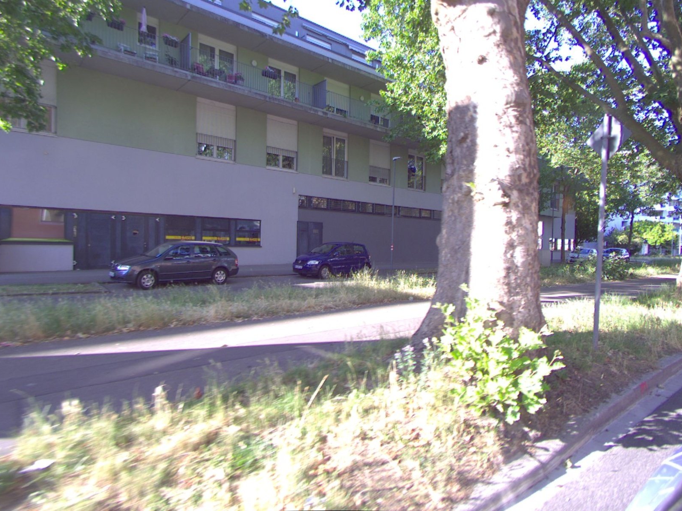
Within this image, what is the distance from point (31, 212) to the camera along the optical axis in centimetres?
1601

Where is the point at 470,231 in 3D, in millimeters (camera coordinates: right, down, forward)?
(1190, -210, 3891)

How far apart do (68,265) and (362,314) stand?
569 inches

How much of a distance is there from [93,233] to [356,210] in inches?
577

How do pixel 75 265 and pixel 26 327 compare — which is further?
pixel 75 265

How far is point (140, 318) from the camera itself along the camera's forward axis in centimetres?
625

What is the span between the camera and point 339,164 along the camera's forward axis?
25.8 meters

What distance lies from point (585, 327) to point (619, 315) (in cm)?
128

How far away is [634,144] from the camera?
28.2 metres

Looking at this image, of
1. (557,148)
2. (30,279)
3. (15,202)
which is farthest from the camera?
(557,148)

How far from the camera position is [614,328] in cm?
694

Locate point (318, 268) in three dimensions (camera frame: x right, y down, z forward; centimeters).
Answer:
(-92, 49, 1727)

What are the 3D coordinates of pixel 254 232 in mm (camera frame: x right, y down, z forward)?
(-5019, -1304, 24560)

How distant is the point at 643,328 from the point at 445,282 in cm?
502

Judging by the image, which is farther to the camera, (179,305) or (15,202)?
(15,202)

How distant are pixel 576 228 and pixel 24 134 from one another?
5044cm

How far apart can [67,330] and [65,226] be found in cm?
1335

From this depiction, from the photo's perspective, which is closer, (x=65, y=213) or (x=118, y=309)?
(x=118, y=309)

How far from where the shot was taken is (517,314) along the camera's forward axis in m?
7.55

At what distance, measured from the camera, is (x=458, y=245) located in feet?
13.3

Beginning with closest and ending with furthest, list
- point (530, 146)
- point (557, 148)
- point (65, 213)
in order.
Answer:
point (530, 146) → point (65, 213) → point (557, 148)

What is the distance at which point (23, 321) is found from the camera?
18.0 ft

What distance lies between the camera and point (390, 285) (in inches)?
394
